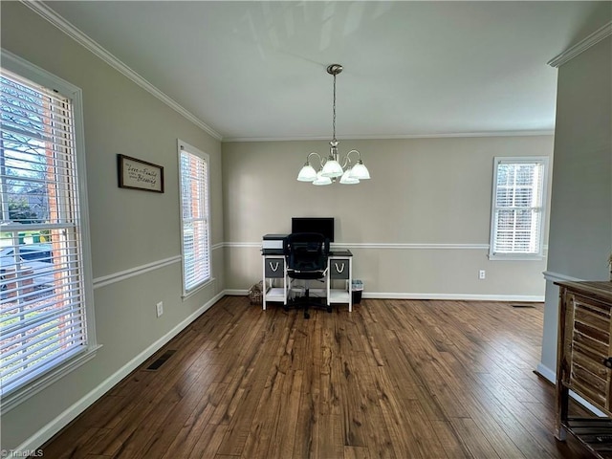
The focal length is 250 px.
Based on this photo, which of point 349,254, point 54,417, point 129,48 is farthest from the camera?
point 349,254

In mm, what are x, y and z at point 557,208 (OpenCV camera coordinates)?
(2002, -163, 2020)

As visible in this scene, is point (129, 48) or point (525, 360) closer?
point (129, 48)

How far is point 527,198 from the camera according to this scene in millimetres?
3773

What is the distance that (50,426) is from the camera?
4.92 ft

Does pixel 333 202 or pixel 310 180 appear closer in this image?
pixel 310 180

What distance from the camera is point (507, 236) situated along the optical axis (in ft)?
12.5

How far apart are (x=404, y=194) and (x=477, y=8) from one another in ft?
8.54

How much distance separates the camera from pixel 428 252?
3932mm

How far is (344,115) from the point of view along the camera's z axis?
3.04 m

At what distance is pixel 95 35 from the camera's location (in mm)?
1680

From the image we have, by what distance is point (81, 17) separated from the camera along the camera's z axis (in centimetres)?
152

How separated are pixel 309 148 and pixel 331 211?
1.03 metres

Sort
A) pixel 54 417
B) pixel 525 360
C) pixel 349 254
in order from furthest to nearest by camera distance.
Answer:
1. pixel 349 254
2. pixel 525 360
3. pixel 54 417

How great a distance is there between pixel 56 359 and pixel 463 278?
15.1 feet

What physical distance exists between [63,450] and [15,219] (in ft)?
4.33

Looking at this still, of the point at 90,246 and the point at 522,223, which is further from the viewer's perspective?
the point at 522,223

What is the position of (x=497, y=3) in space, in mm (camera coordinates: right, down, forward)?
(1064, -1255, 1410)

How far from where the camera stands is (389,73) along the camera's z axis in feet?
6.93

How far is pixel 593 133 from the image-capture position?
5.75 feet

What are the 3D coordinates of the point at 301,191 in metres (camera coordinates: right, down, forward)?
(-0.07, -0.59, 3.97)

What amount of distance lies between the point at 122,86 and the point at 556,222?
3.66 metres

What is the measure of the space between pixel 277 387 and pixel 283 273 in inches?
69.9
